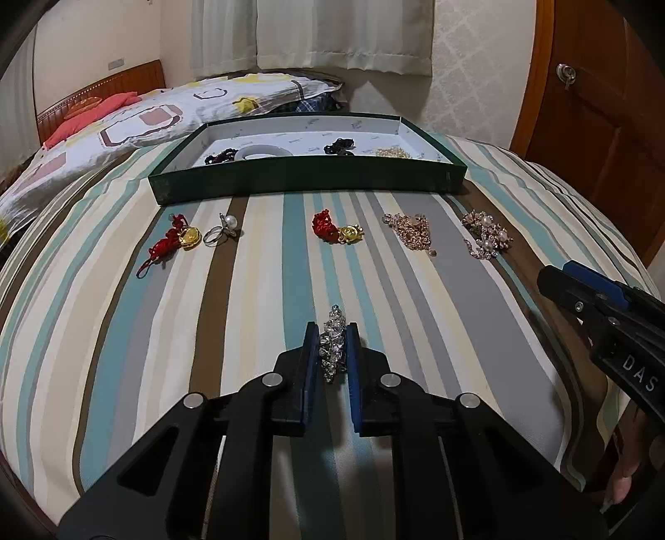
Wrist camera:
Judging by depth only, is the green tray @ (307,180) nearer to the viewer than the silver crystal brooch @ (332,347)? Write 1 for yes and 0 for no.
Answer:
0
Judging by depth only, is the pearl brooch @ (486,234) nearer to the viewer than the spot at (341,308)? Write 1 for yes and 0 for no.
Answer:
0
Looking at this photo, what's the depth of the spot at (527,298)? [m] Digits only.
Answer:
0.151
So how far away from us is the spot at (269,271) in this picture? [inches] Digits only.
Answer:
6.3
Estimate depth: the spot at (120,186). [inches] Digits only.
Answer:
9.9
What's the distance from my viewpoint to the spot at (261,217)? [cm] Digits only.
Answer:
20.2
